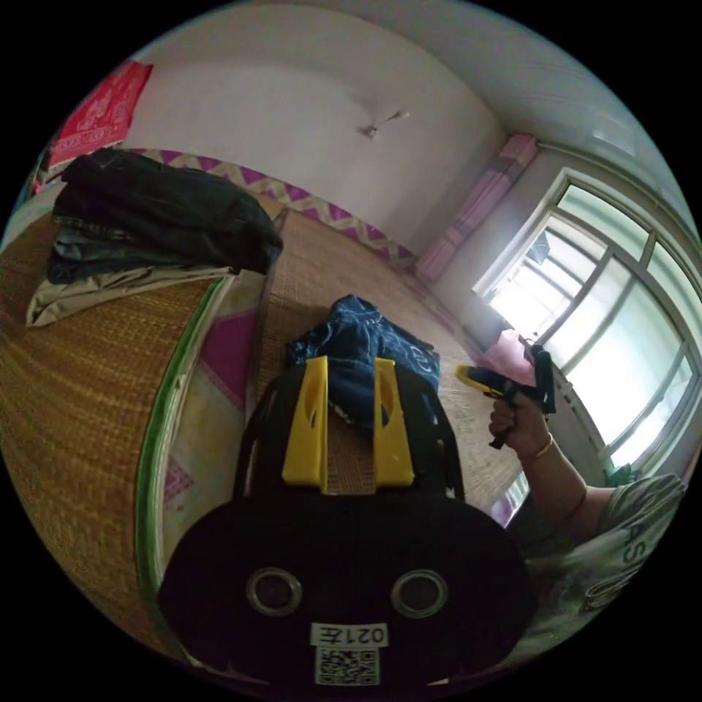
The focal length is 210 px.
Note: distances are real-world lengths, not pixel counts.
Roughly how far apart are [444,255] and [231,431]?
8.501 feet

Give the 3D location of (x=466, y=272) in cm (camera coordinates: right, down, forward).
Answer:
(122.6, -93.9, 201.2)

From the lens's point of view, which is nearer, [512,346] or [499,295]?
[512,346]

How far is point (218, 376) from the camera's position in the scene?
300 millimetres

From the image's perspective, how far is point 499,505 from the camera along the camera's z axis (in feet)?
1.358

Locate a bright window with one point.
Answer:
[614,351]

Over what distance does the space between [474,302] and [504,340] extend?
0.843m

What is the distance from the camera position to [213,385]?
28.6 centimetres

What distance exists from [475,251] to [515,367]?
1522 mm

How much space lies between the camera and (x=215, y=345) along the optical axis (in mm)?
334

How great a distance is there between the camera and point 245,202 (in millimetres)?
355

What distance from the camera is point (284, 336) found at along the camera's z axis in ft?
1.405

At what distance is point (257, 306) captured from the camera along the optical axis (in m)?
0.463

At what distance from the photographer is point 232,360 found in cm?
33.4

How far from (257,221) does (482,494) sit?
0.856m

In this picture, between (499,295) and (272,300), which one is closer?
(272,300)

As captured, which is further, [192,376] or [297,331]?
[297,331]

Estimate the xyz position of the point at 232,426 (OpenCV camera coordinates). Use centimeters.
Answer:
(-18.2, 10.3, 26.2)
